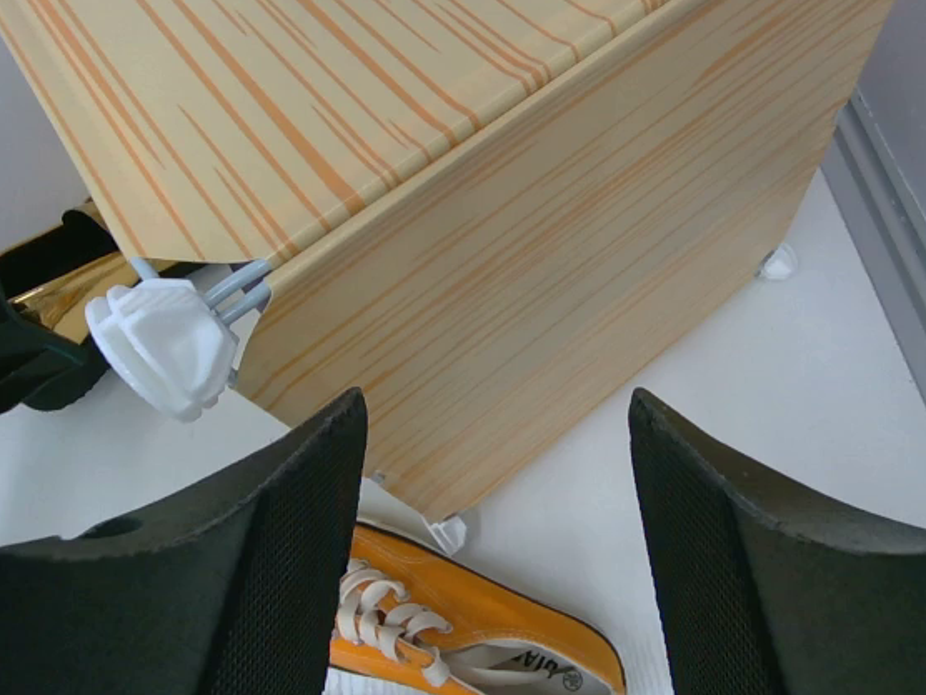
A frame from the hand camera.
to avoid bumping into the white corner knob, should the gripper go left or right?
A) right
B) left
A
To be placed on the orange sneaker, does the white corner knob have to go down or up in the frame?
A) up
B) down
B
Seen in this image, does the gripper lie left or right of the orange sneaker?
A) right
B) left
A
Is the white corner knob farther from or closer to the camera than the orange sneaker? State which.
A) closer
B) farther
A
